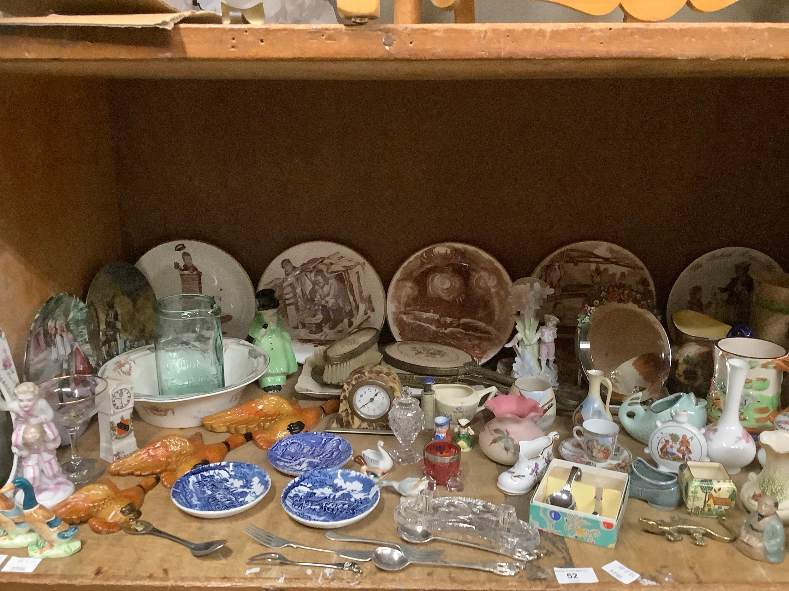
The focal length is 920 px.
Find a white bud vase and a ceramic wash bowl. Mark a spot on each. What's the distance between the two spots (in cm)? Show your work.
White bud vase: at (730, 425), depth ≈ 116.0 cm
Ceramic wash bowl: at (188, 403), depth ≈ 126.3 cm
Gap in the image plane ≈ 70.9 cm
Depth gap = 126.3 - 116.0 = 10.3 cm
Straight-line distance = √(gap in the image plane² + depth gap²) = √(70.9² + 10.3²) = 71.6 cm
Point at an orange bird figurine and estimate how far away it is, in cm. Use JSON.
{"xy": [174, 456], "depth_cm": 118.2}
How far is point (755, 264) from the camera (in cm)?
145.6
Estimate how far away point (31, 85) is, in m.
1.219
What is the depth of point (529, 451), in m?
1.139
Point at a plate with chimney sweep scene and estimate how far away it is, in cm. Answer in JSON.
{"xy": [323, 293], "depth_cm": 148.8}
